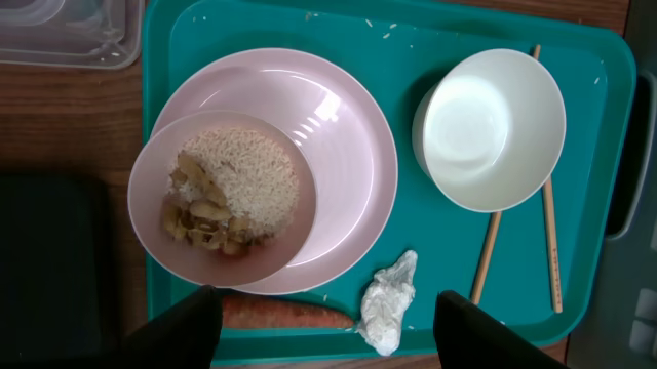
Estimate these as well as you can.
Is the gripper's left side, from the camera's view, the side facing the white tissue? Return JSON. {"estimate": "no"}
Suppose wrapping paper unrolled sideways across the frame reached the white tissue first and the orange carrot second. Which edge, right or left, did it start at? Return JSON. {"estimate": "right"}
